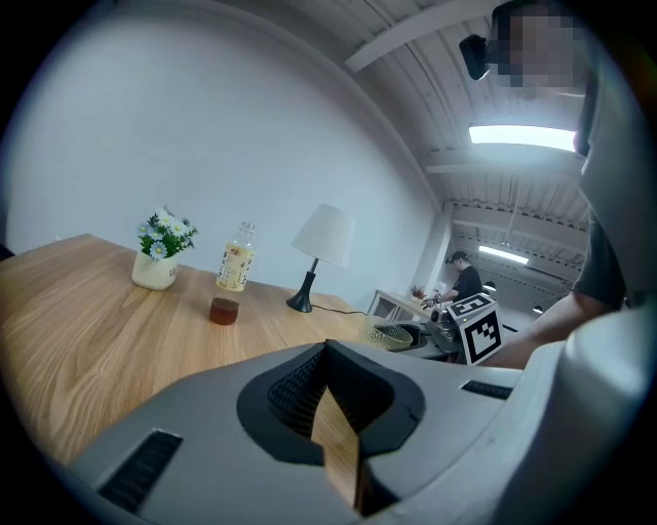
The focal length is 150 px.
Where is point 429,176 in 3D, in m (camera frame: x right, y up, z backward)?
(1.522, 1.237, -1.878)

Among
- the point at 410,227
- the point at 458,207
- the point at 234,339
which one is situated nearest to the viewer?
the point at 234,339

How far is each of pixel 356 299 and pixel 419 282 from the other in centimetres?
149.0

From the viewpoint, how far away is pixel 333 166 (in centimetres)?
120.8

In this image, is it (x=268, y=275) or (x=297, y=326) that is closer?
(x=297, y=326)

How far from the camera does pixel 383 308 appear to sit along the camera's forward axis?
2.099 meters

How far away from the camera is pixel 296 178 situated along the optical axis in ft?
3.573

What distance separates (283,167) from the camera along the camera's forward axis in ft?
3.342

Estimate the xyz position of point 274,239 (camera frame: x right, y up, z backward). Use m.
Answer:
(-0.398, 0.158, -1.136)

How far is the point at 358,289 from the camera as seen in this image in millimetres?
1773

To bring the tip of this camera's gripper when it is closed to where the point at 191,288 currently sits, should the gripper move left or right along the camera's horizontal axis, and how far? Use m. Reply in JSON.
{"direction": "left", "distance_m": 0.367}

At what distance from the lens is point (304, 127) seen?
988 millimetres

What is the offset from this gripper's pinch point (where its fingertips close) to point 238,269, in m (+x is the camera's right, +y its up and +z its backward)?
(-0.171, 0.036, -0.153)

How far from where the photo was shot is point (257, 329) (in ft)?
1.041

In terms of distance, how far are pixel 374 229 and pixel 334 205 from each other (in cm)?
58.9

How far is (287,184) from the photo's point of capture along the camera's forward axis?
3.512 ft

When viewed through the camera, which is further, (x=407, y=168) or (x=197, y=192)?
(x=407, y=168)

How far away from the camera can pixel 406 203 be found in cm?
186.8

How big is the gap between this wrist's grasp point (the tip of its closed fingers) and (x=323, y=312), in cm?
47.4

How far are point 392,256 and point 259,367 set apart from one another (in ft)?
6.965

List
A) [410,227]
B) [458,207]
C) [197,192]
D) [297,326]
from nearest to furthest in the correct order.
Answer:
[297,326]
[197,192]
[410,227]
[458,207]

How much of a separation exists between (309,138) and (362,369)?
4.649 feet

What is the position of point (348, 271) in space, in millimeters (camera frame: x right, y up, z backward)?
(227, -118, -1607)

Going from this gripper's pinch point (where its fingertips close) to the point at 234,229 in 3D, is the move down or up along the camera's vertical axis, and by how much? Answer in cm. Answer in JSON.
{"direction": "up", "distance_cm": 26.7}

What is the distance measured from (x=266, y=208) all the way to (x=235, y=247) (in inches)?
35.73

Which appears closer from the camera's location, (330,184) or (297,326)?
(297,326)

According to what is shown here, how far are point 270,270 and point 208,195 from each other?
27.40 inches
